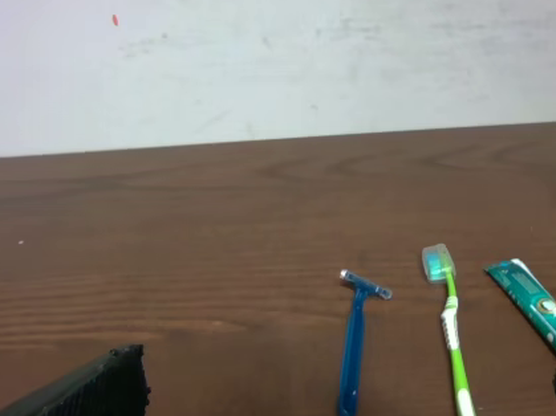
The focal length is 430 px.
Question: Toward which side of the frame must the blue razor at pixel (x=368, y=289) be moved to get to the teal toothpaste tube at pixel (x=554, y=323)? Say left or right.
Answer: right

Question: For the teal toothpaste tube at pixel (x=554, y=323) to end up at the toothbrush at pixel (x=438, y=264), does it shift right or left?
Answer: left

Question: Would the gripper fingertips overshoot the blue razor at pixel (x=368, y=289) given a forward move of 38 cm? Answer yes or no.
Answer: yes

